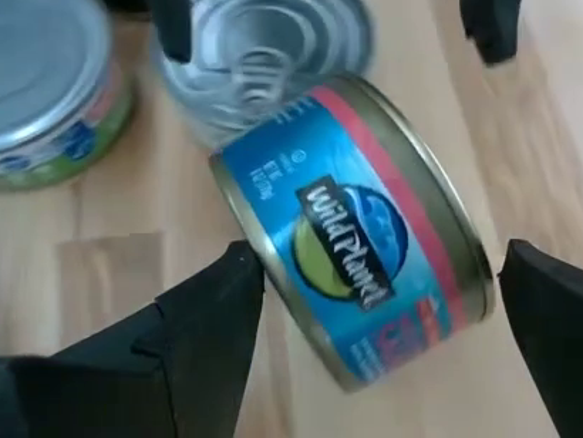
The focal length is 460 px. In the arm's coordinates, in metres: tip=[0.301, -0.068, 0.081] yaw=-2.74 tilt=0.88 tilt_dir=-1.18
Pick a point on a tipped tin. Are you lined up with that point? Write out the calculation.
Tipped tin: pixel (356, 233)
Where the gripper would land if lowered straight down: (380, 266)
Gap right in the picture ≈ -0.006 m
Gap up in the picture ≈ 0.003 m
Picture right, in the arm's axes = (cos(yaw), sin(yaw)) = (cos(-2.74), sin(-2.74)) = (-0.920, -0.391)
Picture up, in the arm's axes = (-sin(yaw), cos(yaw)) = (0.391, -0.920)
Move = gap right * picture right + gap up * picture up = -0.006 * (-0.920, -0.391) + 0.003 * (0.391, -0.920) = (0.007, 0.000) m
New position = tip + move = (0.301, -0.068) + (0.007, 0.000) = (0.308, -0.068) m
Length of the move = sqrt(0.007^2 + 0.000^2) = 0.007 m
Lined up (within 0.02 m)? 0.007 < 0.02, so yes
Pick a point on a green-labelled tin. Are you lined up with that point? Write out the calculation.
Green-labelled tin: pixel (2, 76)
Where the gripper would land if lowered straight down: (380, 266)
Gap right in the picture ≈ -0.135 m
Gap up in the picture ≈ 0.082 m
Picture right, in the arm's axes = (cos(yaw), sin(yaw)) = (cos(-2.74), sin(-2.74)) = (-0.920, -0.391)
Picture up, in the arm's axes = (-sin(yaw), cos(yaw)) = (0.391, -0.920)
Move = gap right * picture right + gap up * picture up = -0.135 * (-0.920, -0.391) + 0.082 * (0.391, -0.920) = (0.156, -0.023) m
New position = tip + move = (0.301, -0.068) + (0.156, -0.023) = (0.457, -0.091) m
Length of the move = sqrt(0.156^2 + (-0.023)^2) = 0.158 m
Lined up (within 0.02 m)? 0.158 >= 0.02, so no
